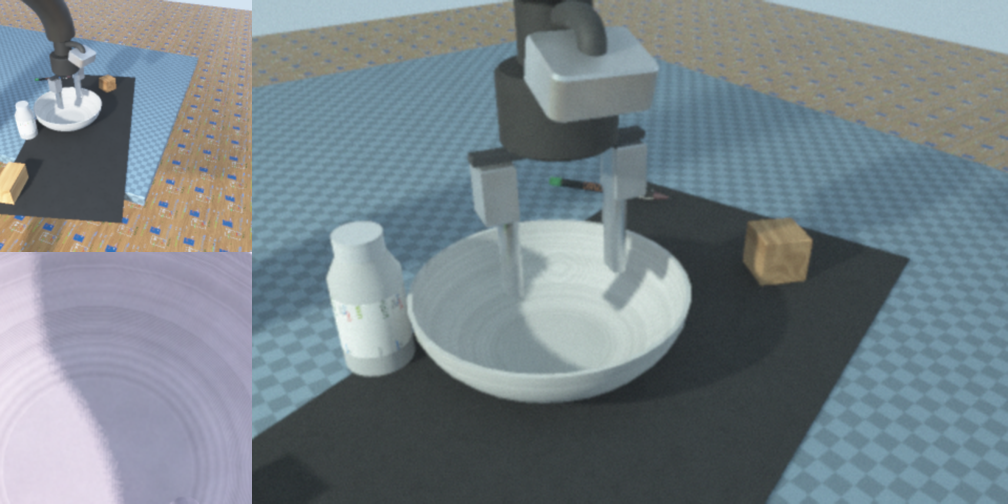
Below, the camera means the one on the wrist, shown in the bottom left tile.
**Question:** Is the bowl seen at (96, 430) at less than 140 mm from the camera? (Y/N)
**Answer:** N

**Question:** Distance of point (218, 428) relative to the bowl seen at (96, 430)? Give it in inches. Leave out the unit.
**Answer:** 2

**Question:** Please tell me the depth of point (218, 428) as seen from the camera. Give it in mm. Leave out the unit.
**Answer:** 201

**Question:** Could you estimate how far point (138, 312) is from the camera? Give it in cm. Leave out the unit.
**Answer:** 19

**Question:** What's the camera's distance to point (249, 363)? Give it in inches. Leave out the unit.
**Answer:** 7

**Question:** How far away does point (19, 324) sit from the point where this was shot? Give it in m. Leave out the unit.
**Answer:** 0.18

